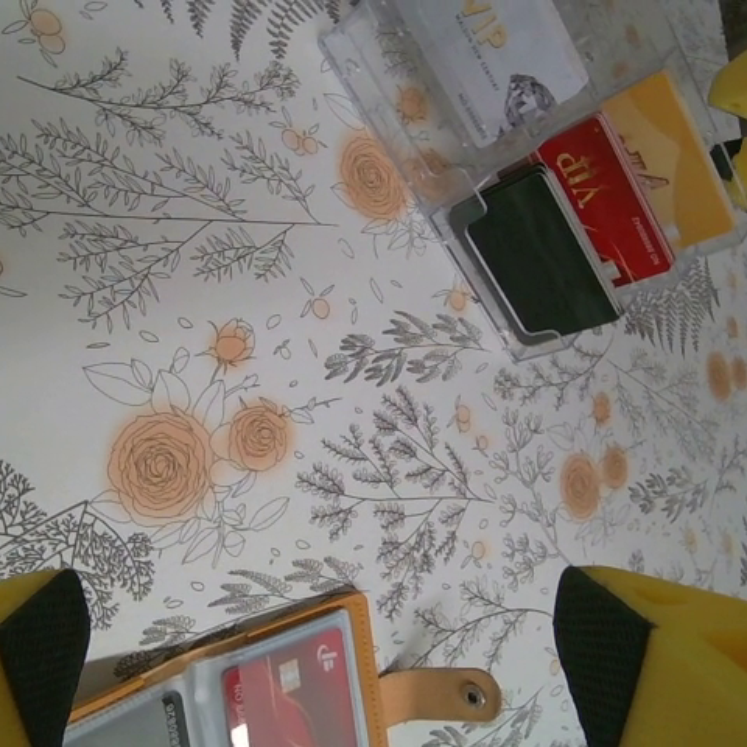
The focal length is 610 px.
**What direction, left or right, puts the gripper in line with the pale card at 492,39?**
right

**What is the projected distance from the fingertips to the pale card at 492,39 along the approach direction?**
24.4 centimetres

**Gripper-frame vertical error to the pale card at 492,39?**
up 9.0 centimetres

